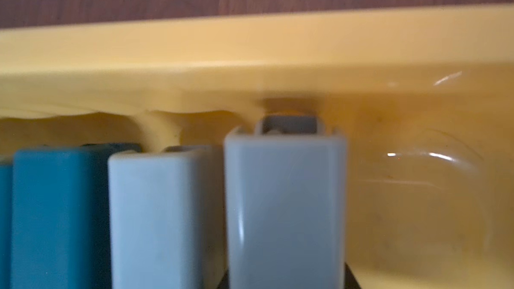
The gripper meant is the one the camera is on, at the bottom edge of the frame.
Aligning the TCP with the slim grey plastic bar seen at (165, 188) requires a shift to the left.
